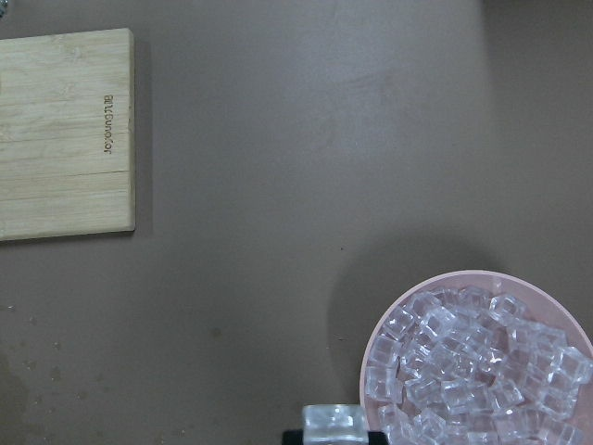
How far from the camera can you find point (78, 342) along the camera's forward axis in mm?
459

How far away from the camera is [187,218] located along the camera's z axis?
47.9 centimetres

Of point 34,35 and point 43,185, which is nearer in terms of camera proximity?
point 43,185

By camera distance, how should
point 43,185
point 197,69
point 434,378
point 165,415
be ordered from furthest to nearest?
point 197,69, point 43,185, point 165,415, point 434,378

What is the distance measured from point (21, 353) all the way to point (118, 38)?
370mm

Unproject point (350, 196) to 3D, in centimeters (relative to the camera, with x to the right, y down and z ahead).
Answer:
(5.9, -2.8, 47.8)

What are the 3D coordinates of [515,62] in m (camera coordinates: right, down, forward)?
(0.254, -0.185, 0.498)

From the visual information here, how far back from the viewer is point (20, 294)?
0.470 m

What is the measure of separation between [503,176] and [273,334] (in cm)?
30.6

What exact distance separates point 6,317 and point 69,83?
27.1 centimetres

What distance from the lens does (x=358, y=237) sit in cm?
46.9

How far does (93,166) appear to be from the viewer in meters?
0.476

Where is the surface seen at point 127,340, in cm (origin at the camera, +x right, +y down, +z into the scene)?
(-18.2, 12.8, 45.8)

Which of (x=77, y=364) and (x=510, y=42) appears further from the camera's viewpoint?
(x=510, y=42)

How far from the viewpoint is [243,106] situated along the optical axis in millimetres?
500

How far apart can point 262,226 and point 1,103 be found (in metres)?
0.336

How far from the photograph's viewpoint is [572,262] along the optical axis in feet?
1.498

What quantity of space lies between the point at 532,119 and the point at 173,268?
0.436 meters

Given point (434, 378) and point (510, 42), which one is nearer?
point (434, 378)

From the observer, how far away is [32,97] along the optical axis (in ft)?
1.617

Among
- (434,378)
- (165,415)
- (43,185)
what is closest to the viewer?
(434,378)

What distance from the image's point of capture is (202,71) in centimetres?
51.0

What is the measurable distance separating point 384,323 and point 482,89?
0.995 ft
